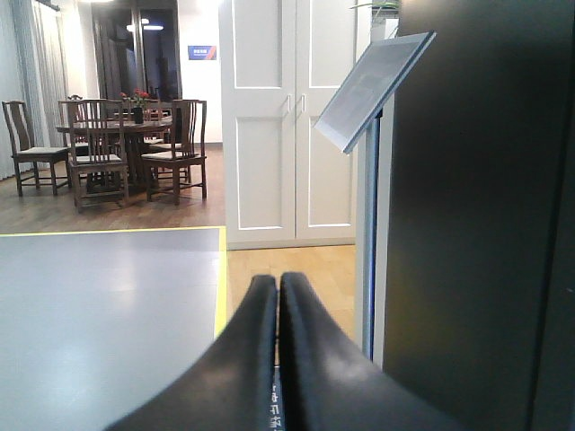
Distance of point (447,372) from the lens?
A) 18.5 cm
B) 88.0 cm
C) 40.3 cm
B) 88.0 cm

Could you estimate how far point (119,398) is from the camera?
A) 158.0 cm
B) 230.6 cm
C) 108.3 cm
A) 158.0 cm

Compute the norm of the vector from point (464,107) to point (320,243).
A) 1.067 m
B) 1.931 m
B) 1.931 m

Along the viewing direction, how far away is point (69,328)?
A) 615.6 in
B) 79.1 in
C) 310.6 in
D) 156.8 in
B) 79.1 in

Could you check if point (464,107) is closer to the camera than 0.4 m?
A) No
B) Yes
A) No

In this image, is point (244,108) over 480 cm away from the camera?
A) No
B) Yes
A) No

